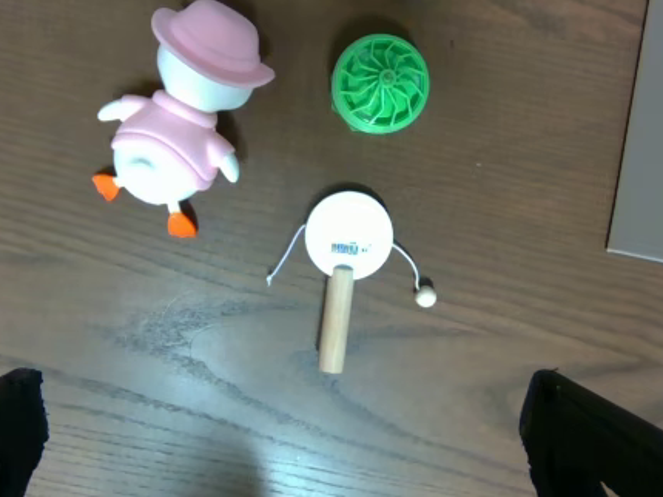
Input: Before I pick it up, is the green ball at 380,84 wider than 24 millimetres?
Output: yes
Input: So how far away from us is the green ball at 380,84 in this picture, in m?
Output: approximately 0.256 metres
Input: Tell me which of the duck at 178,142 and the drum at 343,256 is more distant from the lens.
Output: the drum
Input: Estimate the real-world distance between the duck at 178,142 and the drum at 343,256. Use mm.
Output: approximately 110 millimetres
